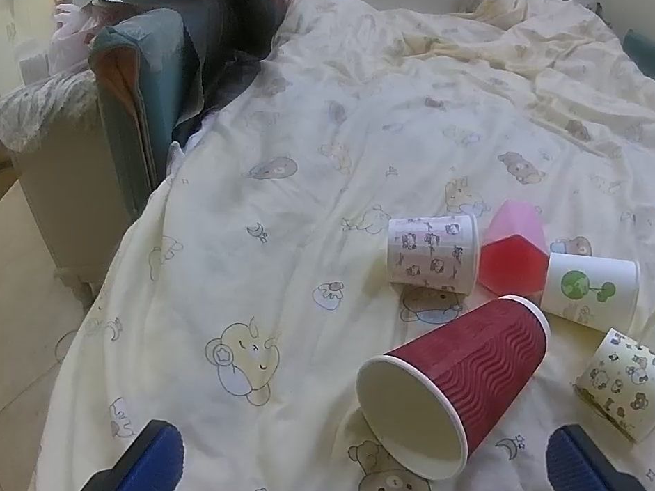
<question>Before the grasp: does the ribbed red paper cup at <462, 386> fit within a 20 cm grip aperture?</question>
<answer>Yes</answer>
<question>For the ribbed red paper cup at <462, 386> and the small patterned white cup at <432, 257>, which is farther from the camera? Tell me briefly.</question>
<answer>It's the small patterned white cup.</answer>
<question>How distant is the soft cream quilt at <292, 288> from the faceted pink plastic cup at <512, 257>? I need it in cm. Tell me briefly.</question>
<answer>The distance is about 18.9 cm.</answer>
